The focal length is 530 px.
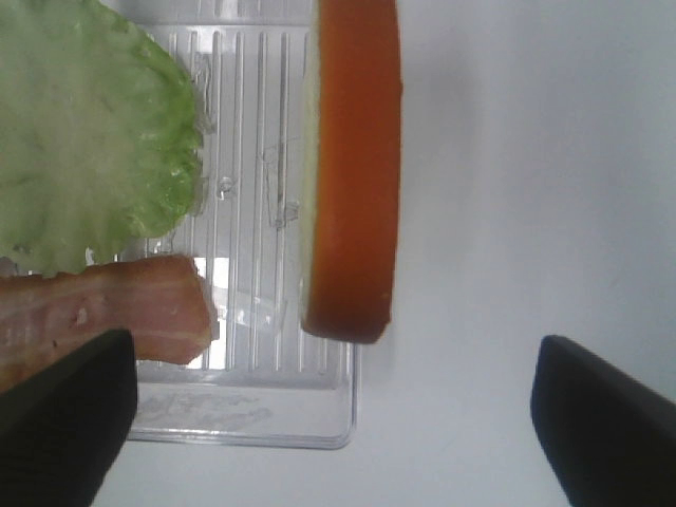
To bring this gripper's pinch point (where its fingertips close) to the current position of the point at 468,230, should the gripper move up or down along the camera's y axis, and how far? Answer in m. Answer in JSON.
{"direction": "up", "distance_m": 0.033}

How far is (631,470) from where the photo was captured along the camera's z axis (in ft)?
0.288

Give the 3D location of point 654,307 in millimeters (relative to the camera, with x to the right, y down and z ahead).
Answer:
(144, 33, 243)

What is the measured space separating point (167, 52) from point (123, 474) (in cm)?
19.8

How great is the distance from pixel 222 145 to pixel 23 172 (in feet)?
0.276

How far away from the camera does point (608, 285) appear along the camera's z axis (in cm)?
24.4

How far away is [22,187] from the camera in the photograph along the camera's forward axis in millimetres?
199

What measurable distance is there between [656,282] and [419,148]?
0.124 metres

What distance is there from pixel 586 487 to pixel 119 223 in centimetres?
20.6

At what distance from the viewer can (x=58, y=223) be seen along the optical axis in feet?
0.699

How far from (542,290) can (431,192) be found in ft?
0.223

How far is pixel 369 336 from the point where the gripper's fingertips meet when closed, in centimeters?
1.1

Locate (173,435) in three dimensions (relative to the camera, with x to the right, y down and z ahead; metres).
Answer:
(-0.077, 0.094, 0.250)

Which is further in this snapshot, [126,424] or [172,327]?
[172,327]

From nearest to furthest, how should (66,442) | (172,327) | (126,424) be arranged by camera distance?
(66,442), (126,424), (172,327)

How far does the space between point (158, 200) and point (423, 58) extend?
14.0 centimetres

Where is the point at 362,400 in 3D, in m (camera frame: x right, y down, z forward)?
(0.011, 0.077, 0.247)

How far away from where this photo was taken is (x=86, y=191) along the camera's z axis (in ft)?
0.734

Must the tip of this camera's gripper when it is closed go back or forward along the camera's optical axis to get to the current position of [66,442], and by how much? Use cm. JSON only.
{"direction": "back", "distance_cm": 2.9}

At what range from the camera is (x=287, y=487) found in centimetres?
24.7

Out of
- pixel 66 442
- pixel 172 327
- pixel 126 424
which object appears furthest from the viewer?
pixel 172 327

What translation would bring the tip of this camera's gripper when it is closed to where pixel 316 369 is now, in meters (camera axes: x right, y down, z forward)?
(-0.010, 0.032, 0.128)

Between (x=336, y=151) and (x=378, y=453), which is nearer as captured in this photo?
(x=336, y=151)

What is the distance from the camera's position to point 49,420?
0.086 m

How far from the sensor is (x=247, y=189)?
0.252 m

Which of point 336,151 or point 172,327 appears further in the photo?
point 172,327

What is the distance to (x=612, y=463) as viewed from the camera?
0.305 feet
